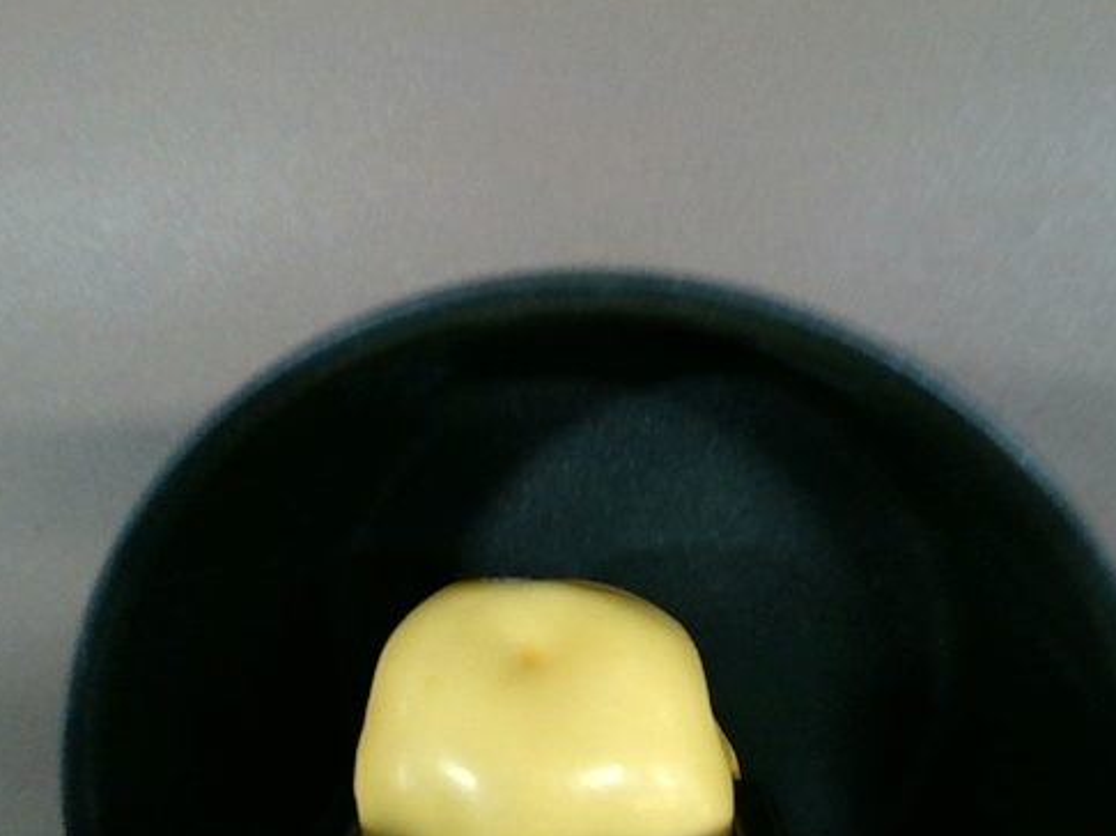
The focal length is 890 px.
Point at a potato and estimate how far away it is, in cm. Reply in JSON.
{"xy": [547, 802], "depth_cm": 13.3}
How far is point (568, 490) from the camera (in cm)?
20.5
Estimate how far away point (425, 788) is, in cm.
13.5
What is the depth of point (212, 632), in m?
0.166
